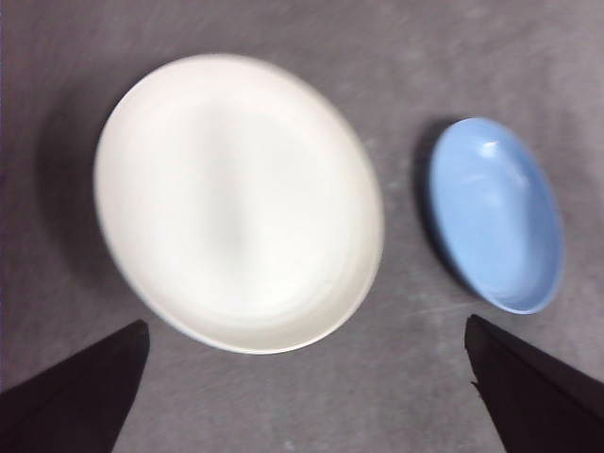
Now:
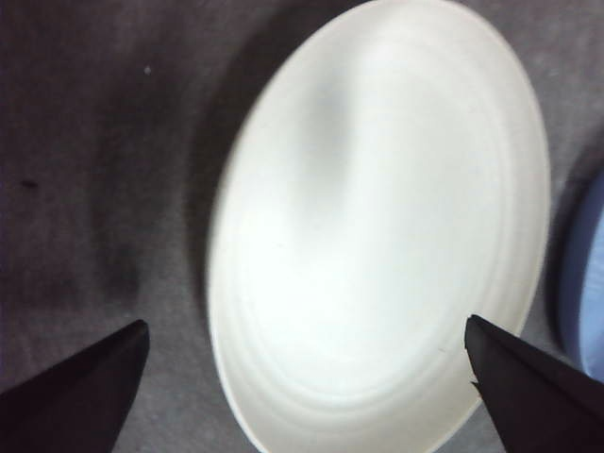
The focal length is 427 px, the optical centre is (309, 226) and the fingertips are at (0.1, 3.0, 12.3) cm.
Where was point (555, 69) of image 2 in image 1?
[361, 92]
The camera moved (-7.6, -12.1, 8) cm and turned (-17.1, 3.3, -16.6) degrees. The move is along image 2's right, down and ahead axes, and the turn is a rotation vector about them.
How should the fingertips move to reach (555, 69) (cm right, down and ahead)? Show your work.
Same point in image 1: (361, 92)
Lens distortion: small
Without the rotation = (361, 92) rotated by (17.1, -3.3, 16.6) degrees = (403, -42)
Disparity in x = 403 - 555 = -152 px
Pixels from centre = 403 - 309 = 94 px
Depth = (focal length · move right - pixels from centre · move ahead) / disparity = (427 · (-7.6) - 94 · 8) / (-152) = (-3245.2 - 752) / (-152) = -3997.2 / (-152) = 26.3 cm
Right of the camera ≈ 15.0 cm
Down from the camera ≈ -9.6 cm
From the fingertips = (right, down, depth) - fingertips = (15.0, -9.6, 26.3) - (0.1, 3.0, 12.3) = (14.9, -12.6, 14.0) cm
Between the fingers? no
